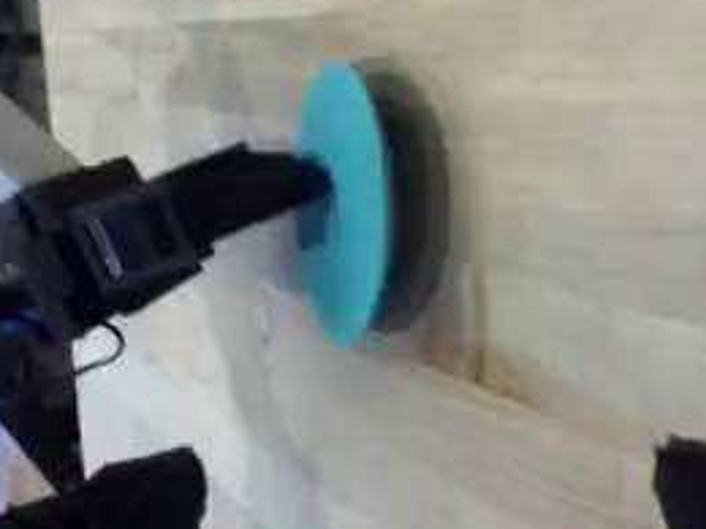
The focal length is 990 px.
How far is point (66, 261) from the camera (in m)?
0.417
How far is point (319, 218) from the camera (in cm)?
44.0
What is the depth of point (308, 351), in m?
0.493
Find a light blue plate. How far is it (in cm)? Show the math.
Pixel: (346, 223)
Edges: (346, 63), (346, 343)
Size in pixels = 343 - 63 = 280 px
Real size: about 11.3 cm
Depth = focal length * real size / size in pixels = 990 * 11.3 / 280 = 40.0 cm
